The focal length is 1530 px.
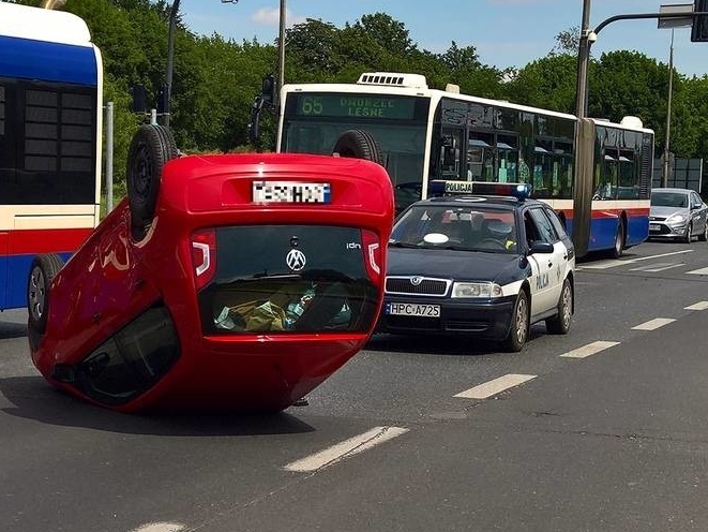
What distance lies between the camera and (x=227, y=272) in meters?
8.55

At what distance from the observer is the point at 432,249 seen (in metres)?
15.4

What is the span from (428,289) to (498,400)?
3221 millimetres

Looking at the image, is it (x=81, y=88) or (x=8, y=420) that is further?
(x=81, y=88)

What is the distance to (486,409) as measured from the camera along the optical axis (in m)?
10.7

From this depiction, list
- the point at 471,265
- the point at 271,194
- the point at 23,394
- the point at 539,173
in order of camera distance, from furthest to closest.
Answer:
the point at 539,173, the point at 471,265, the point at 23,394, the point at 271,194

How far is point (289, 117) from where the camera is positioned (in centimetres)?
2315

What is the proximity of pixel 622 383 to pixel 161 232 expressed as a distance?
5271mm

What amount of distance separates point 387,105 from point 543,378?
1108cm

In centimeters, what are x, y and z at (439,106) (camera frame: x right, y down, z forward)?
(131, -243, 2330)

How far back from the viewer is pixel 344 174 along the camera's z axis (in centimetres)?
870

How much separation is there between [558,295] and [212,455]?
8.63m

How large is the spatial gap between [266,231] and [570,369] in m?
5.51

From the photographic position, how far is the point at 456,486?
7732 mm

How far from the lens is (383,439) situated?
9193 millimetres

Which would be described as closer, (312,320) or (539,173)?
(312,320)

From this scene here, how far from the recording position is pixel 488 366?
1353 centimetres

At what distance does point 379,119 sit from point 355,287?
1432cm

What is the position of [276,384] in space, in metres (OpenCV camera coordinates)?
(-0.47, 0.72, 9.26)

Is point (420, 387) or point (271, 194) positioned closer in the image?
point (271, 194)

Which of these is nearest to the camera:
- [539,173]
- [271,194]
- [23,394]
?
[271,194]

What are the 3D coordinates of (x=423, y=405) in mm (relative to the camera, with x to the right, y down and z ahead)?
(492, 988, 10792)

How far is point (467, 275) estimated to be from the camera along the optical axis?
14.4 metres
